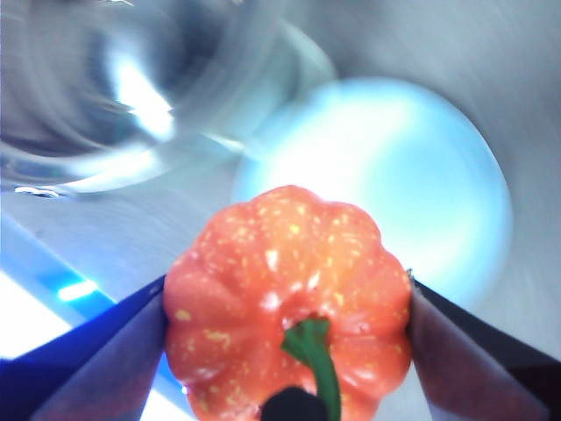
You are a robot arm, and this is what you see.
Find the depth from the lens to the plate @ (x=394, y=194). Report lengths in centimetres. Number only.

32.2

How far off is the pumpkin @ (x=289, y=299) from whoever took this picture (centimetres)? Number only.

10.2

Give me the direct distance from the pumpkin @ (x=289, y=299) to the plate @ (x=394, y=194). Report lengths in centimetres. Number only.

23.9

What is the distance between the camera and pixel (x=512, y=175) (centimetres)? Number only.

31.5

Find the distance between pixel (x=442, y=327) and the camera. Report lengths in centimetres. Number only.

10.2

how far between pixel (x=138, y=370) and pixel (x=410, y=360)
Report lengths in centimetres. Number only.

7.5

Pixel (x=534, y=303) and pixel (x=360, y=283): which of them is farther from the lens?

pixel (x=534, y=303)

